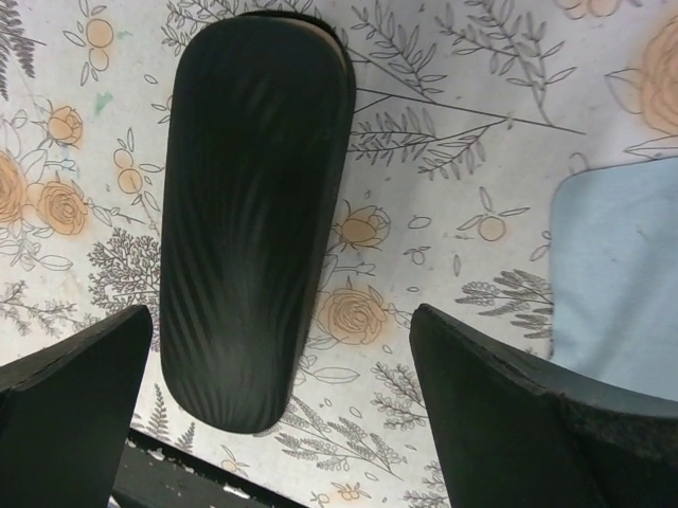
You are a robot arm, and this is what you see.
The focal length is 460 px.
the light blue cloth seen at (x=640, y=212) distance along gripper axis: 27 mm
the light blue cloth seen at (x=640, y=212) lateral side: right
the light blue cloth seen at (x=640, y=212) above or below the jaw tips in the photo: above
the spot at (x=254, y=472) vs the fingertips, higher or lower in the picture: lower
